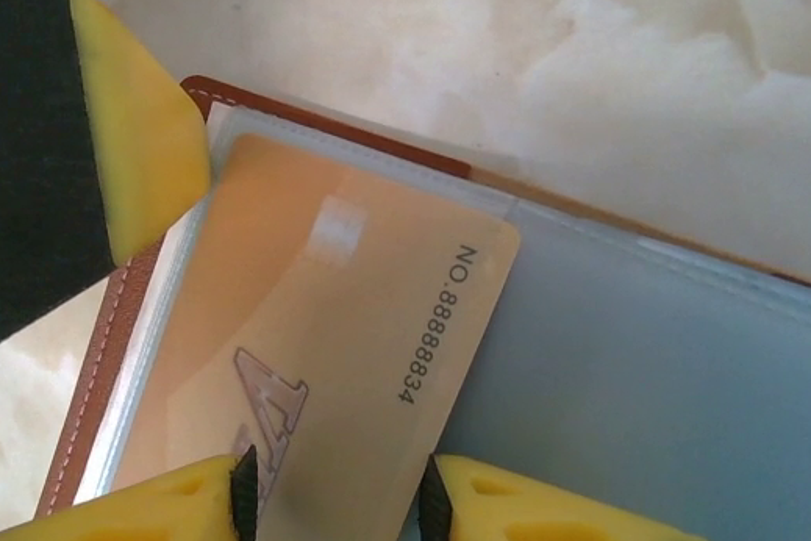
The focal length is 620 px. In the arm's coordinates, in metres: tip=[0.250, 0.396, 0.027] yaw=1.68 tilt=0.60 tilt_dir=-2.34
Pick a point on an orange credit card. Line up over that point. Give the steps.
Orange credit card: at (333, 310)
Going straight down, the gripper lands at: (351, 472)
Error right in the picture ≈ -0.003 m
Error up in the picture ≈ 0.026 m
Picture right, in the arm's axes = (cos(yaw), sin(yaw)) = (cos(1.68), sin(1.68)) = (-0.109, 0.994)
Picture up, in the arm's axes = (-sin(yaw), cos(yaw)) = (-0.994, -0.109)
Move = error right * picture right + error up * picture up = -0.003 * (-0.109, 0.994) + 0.026 * (-0.994, -0.109) = (-0.026, -0.006) m
Goal = tip + move = (0.250, 0.396) + (-0.026, -0.006) = (0.224, 0.390) m
Distance to move = sqrt((-0.026)^2 + (-0.006)^2) = 0.027 m
Lined up before the move (within 0.02 m)? 0.027 >= 0.02, so no
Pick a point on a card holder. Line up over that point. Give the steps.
Card holder: at (614, 402)
Going straight down, the gripper lands at: (351, 472)
Error right in the picture ≈ 0.039 m
Error up in the picture ≈ 0.012 m
Picture right, in the arm's axes = (cos(yaw), sin(yaw)) = (cos(1.68), sin(1.68)) = (-0.109, 0.994)
Picture up, in the arm's axes = (-sin(yaw), cos(yaw)) = (-0.994, -0.109)
Move = error right * picture right + error up * picture up = 0.039 * (-0.109, 0.994) + 0.012 * (-0.994, -0.109) = (-0.016, 0.037) m
Goal = tip + move = (0.250, 0.396) + (-0.016, 0.037) = (0.234, 0.433) m
Distance to move = sqrt((-0.016)^2 + 0.037^2) = 0.040 m
Lined up before the move (within 0.02 m)? 0.040 >= 0.02, so no
